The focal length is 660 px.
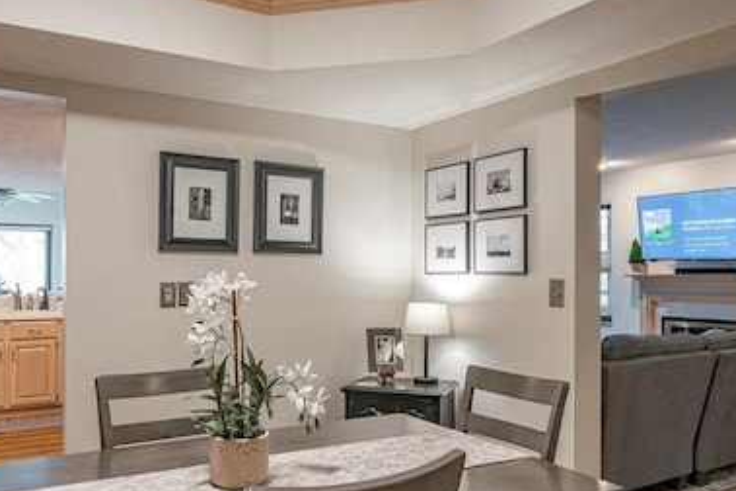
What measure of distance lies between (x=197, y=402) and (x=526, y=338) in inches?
62.9

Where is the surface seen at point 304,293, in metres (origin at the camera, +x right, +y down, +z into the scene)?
(-0.35, 0.27, 3.62)

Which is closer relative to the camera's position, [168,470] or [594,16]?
[168,470]

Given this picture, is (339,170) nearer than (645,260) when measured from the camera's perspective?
Yes

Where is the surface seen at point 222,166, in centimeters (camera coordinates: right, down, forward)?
(-74, -40, 337)

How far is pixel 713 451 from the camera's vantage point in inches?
151

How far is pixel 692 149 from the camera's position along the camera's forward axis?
249 inches

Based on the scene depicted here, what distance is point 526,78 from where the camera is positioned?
3068 mm

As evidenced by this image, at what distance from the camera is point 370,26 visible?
9.05 feet

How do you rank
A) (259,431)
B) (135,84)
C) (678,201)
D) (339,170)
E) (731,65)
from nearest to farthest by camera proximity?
(259,431)
(731,65)
(135,84)
(339,170)
(678,201)

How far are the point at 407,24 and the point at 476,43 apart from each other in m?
0.29

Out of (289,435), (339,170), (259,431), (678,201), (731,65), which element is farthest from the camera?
(678,201)

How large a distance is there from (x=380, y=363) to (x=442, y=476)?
2.42 meters

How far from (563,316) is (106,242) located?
2.14 metres

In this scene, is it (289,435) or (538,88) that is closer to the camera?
(289,435)

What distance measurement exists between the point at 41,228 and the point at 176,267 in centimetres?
738

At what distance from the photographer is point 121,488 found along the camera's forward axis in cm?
158

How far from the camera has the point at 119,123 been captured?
3.11m

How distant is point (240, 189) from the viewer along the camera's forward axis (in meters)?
3.44

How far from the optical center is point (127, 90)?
313 centimetres

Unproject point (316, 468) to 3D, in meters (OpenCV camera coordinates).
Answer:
(-0.14, 0.61, 1.77)

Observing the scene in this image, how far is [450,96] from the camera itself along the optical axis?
3.35 metres

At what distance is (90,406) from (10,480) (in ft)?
4.50
